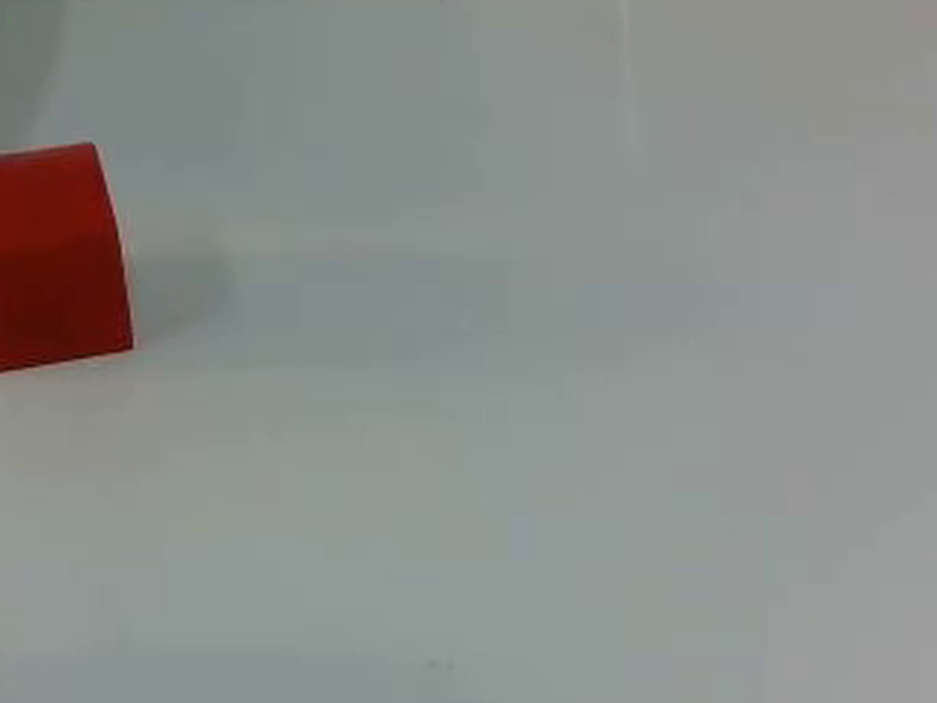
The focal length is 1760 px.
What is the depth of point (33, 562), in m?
0.515
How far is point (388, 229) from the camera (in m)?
0.607
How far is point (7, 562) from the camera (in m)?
0.515
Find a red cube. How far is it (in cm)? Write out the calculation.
Position in the image: (39, 256)
Endpoints: (22, 152), (61, 362)
Apparent span = √((61 - 22)² + (362 - 152)²) = 214 px
Actual span ≈ 6.6 cm
Depth = focal length · actual span / apparent span = 1760 · 6.6 / 214 = 54.3 cm
